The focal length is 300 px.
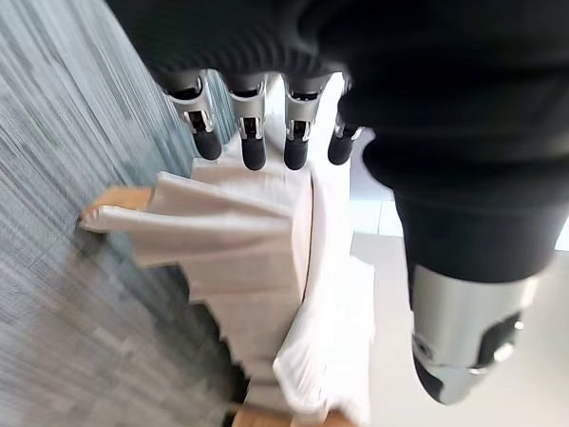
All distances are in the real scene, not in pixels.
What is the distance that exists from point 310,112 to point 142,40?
0.266 ft

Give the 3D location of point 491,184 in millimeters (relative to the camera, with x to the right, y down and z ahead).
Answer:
(42, -6, 59)

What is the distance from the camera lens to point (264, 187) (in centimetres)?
74.7

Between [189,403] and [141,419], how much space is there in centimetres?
27.7

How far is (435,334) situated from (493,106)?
77 mm

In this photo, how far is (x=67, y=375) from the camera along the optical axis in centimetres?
74.2

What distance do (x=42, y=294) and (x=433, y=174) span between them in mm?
879

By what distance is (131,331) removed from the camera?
925mm

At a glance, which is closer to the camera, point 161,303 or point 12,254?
point 12,254

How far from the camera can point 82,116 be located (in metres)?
0.770

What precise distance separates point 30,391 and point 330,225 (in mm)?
797

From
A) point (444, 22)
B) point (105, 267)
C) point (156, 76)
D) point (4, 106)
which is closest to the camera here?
point (444, 22)

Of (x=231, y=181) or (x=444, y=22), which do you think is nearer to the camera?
(x=444, y=22)

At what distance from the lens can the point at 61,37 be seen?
71.5 centimetres

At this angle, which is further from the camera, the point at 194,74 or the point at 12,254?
the point at 12,254

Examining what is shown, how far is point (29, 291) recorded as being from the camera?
2.195 ft

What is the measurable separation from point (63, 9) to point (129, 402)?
107.5 cm

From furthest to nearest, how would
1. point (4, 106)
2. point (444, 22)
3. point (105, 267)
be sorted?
point (105, 267)
point (4, 106)
point (444, 22)

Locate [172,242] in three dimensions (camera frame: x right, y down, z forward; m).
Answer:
(-0.258, 0.067, 0.694)

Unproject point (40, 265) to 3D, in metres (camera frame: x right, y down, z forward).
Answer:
(-0.552, 0.120, 0.689)

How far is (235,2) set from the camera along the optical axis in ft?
0.210

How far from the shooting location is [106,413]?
2.759 feet

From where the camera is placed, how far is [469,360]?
0.098 metres
